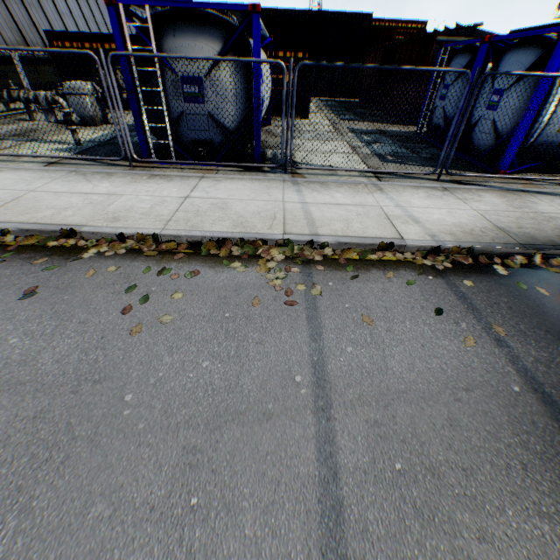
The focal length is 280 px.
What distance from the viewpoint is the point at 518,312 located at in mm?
3395

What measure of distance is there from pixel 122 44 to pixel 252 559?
8.22m

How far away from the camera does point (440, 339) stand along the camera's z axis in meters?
3.00

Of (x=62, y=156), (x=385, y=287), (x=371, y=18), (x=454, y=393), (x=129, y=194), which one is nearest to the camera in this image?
(x=454, y=393)

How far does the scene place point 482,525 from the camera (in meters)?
1.76

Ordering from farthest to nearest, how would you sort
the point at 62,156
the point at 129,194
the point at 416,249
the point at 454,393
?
the point at 62,156, the point at 129,194, the point at 416,249, the point at 454,393

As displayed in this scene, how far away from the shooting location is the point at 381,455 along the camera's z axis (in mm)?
2064

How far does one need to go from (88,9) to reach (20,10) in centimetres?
759

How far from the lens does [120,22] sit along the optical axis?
5.55 m

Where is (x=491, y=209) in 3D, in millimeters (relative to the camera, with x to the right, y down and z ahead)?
(4163, -1388, 5516)

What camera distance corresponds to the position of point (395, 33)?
1013 inches

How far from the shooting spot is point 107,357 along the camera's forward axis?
2.65 meters

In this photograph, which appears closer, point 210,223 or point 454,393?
point 454,393

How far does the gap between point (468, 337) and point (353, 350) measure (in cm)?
131

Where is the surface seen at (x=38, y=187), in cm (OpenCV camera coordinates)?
(-475, -181, 550)

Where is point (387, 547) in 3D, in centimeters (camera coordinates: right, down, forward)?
(64, 159, 167)

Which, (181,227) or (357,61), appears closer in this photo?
(181,227)

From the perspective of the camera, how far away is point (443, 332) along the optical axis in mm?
3078

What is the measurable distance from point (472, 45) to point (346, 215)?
9264mm

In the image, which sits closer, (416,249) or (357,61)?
(416,249)

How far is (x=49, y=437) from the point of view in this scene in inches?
81.6

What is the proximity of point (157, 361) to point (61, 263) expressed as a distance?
2405 mm

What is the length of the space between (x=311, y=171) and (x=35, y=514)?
7.24 m
